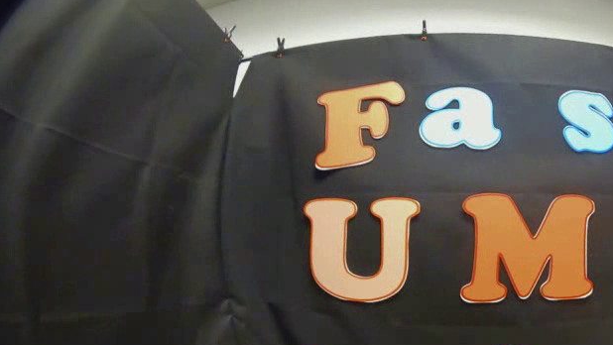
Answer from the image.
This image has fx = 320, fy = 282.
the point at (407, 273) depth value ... 69.9 centimeters
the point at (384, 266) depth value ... 73.1 centimeters
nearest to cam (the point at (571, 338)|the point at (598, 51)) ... the point at (571, 338)
